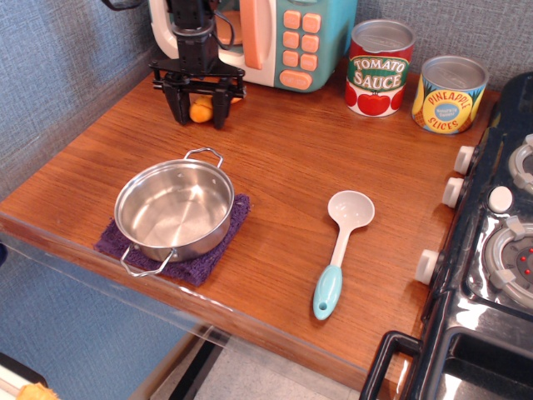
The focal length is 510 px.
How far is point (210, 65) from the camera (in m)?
0.53
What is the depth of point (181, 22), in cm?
48.4
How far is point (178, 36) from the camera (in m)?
0.49
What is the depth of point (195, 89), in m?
0.54
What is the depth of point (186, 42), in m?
0.50
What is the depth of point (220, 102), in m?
0.53
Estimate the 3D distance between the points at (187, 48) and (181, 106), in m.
0.07
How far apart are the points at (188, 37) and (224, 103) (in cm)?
7.8
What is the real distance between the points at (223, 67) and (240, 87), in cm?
2.7
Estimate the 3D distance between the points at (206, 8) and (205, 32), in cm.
2.2
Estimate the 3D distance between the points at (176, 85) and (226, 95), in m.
0.06
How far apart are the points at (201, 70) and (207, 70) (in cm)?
0.8
